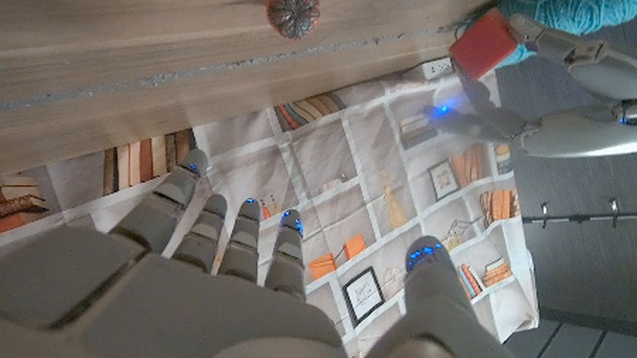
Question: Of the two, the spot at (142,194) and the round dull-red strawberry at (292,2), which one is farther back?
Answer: spot at (142,194)

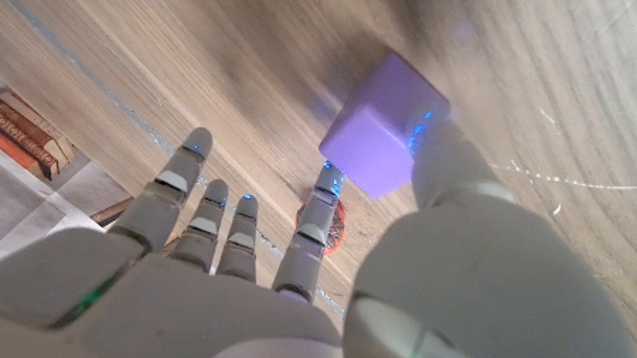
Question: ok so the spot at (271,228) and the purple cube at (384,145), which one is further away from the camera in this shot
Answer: spot at (271,228)

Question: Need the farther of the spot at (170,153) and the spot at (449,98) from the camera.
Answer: spot at (170,153)

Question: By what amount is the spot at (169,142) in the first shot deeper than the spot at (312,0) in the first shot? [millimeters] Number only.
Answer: 314

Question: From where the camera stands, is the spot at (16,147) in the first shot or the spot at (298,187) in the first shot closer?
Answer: spot at (16,147) in the first shot

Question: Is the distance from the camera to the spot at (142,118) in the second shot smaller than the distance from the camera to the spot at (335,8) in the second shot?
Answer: No.

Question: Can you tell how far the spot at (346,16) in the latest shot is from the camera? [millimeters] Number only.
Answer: 158

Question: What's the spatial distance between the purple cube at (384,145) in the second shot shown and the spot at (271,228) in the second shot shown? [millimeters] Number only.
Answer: 233

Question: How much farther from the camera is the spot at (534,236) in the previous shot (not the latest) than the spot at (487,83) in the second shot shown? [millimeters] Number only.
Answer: 1919

